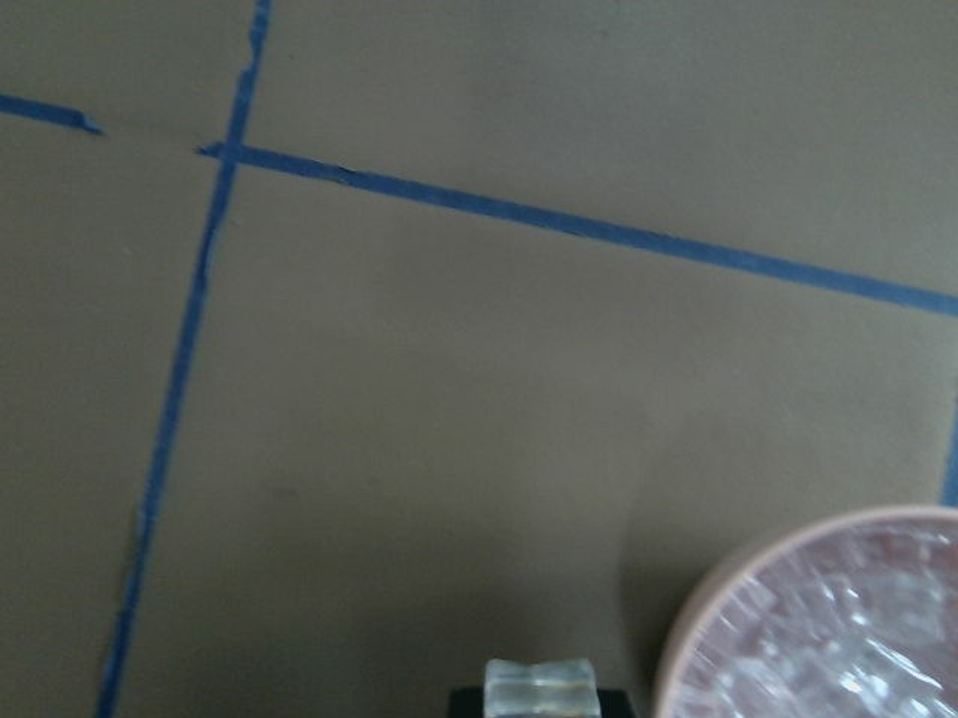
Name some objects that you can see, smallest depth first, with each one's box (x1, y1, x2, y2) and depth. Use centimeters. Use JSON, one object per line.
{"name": "clear plastic piece", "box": [483, 660, 600, 718], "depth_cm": 14.7}
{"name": "clear plastic piece", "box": [669, 522, 958, 718], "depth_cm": 29.2}
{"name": "blue tape", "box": [240, 147, 958, 317], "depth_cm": 36.1}
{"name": "blue tape", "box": [94, 0, 271, 718], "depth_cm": 37.4}
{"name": "blue tape", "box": [0, 94, 103, 135], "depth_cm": 38.6}

